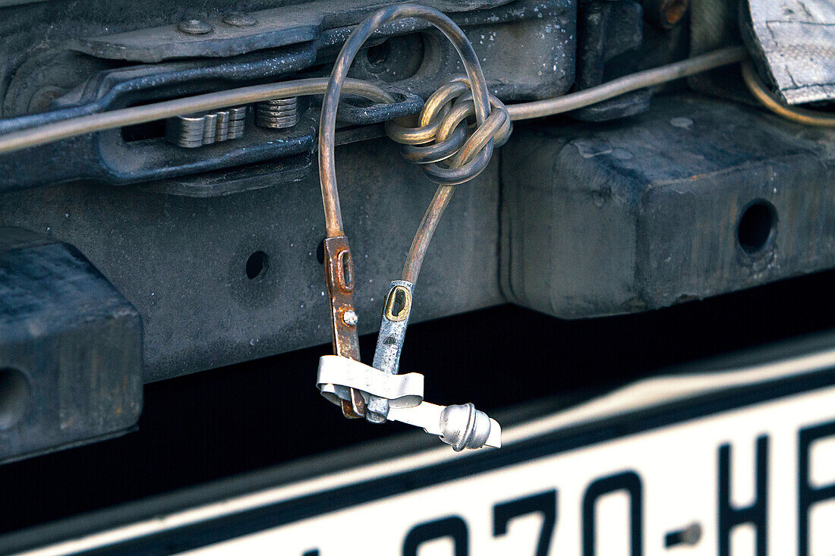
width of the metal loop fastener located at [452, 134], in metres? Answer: 0.057 metres.
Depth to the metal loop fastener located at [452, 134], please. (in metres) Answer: 0.897 metres.
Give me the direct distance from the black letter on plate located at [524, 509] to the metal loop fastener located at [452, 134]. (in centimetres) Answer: 20.9 centimetres.
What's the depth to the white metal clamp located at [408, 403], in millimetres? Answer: 834 millimetres.
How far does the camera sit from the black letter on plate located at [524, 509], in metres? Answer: 0.958 metres.
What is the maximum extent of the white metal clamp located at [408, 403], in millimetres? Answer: 91 millimetres.
